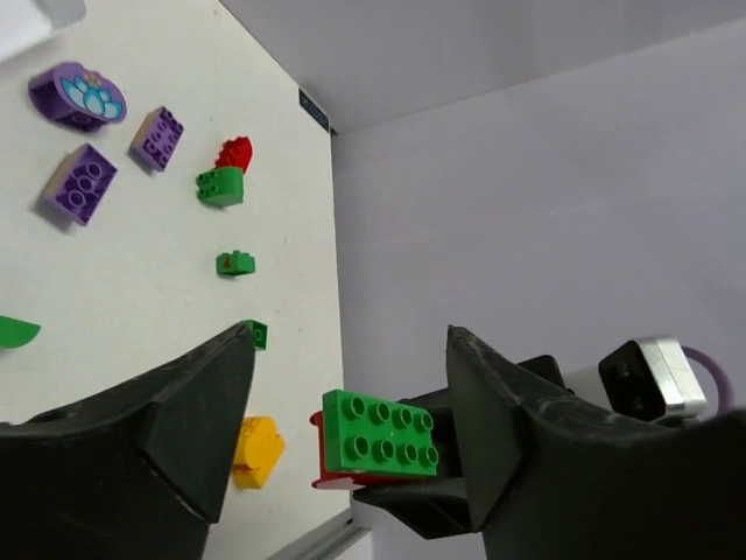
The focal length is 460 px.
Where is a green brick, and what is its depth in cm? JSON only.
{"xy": [374, 436], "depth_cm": 19.6}
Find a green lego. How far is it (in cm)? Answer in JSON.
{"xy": [222, 186], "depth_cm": 50.3}
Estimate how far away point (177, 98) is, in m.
0.50
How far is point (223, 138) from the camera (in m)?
0.57
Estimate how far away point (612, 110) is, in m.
0.74
